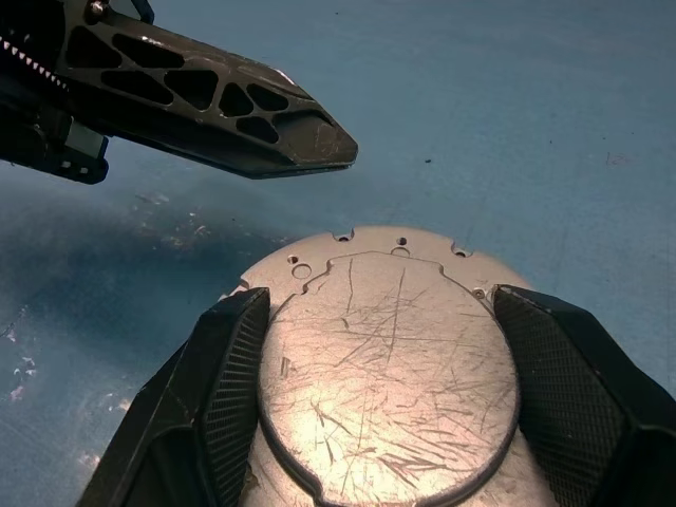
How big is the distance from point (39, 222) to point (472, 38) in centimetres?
28.5

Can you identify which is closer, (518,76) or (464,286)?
(464,286)

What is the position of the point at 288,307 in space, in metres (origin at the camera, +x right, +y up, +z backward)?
(-0.011, -0.013, -0.101)

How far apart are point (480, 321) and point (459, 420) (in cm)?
2.4

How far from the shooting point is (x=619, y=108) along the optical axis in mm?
235

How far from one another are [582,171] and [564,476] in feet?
0.561

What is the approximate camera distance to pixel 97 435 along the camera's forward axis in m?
0.124

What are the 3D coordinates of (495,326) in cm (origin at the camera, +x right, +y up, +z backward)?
(3.7, -1.7, -9.5)

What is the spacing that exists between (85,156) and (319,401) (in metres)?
0.091

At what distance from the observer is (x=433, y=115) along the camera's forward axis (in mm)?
227

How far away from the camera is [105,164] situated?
12.2cm

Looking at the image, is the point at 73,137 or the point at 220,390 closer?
the point at 220,390

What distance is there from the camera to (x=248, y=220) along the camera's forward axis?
180 millimetres

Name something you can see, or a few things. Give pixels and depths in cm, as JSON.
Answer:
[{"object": "lid", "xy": [389, 364], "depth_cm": 9.0}]

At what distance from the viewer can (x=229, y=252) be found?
170mm

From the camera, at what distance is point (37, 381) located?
136mm

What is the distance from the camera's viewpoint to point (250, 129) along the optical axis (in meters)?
0.104
